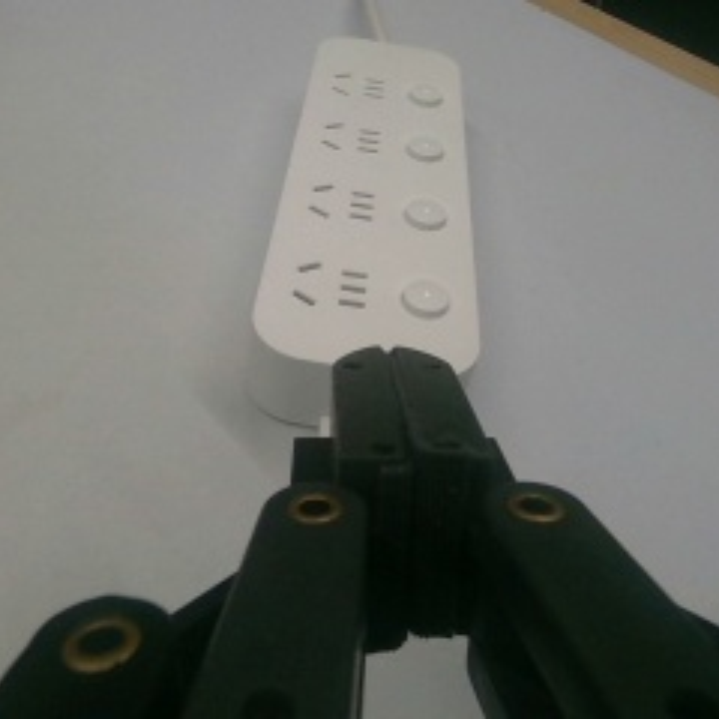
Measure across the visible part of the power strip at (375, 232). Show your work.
Physical size ≈ 6.6 cm
Endpoints: (274, 232), (471, 232)
Size in pixels = 471 − 274 = 197 px
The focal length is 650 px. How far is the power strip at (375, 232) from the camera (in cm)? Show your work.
Distance = focal length × physical size ÷ size in pixels = 650 × 6.6 ÷ 197 = 21.8 cm
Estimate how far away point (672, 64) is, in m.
0.40
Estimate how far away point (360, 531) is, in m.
0.07
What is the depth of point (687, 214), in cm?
30.0
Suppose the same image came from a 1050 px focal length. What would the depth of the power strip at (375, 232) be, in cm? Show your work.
Distance = focal length × physical size ÷ size in pixels = 1050 × 6.6 ÷ 197 = 35.2 cm
